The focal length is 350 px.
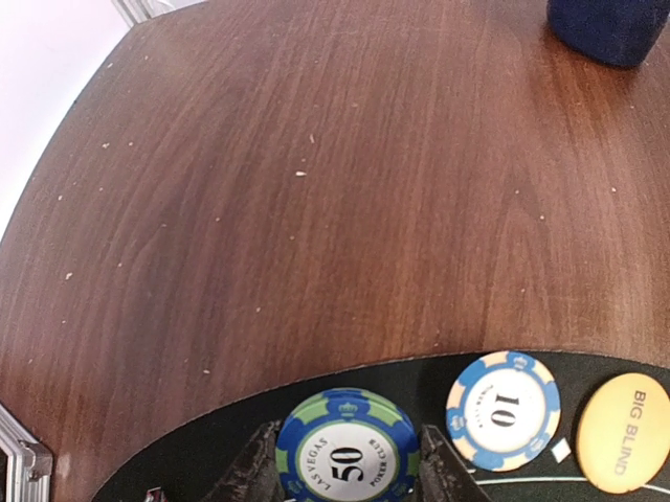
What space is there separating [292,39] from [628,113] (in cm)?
23.8

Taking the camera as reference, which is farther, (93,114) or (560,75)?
(93,114)

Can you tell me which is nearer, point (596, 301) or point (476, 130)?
point (596, 301)

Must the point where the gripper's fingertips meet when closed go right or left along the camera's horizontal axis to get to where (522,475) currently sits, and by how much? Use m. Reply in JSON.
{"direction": "right", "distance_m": 0.066}

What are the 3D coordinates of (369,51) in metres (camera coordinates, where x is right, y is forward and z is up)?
(0.016, 0.205, 0.139)

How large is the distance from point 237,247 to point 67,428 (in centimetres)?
15.5

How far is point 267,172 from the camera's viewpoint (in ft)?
0.592

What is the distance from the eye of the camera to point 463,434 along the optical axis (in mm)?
101

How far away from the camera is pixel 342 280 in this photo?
15.0 centimetres

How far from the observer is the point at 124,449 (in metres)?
0.138

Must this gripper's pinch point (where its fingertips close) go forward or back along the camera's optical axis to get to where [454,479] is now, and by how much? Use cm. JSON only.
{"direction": "back", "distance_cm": 2.9}

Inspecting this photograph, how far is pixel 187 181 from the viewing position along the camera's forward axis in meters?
0.191

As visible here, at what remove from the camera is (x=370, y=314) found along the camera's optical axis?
142mm

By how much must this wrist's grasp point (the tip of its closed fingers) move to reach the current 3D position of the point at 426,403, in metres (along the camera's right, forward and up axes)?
(0.029, 0.029, 0.000)

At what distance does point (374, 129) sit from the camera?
178 mm

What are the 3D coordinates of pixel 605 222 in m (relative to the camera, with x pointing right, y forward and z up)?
(0.123, 0.134, 0.018)

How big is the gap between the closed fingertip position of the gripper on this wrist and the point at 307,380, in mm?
45

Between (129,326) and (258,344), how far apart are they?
0.080 m

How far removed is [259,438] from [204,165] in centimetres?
16.3

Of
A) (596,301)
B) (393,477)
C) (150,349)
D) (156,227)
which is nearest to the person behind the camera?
(393,477)

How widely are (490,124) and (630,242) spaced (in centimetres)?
9.3

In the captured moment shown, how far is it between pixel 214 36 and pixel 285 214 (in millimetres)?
222

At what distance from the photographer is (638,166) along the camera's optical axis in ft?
0.459

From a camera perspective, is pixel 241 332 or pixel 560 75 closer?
pixel 241 332

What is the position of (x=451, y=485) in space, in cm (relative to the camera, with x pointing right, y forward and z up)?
(2.3, 6.2, -4.8)

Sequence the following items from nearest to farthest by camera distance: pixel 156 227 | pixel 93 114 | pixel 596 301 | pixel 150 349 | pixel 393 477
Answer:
1. pixel 393 477
2. pixel 596 301
3. pixel 150 349
4. pixel 156 227
5. pixel 93 114

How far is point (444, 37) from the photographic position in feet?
0.655
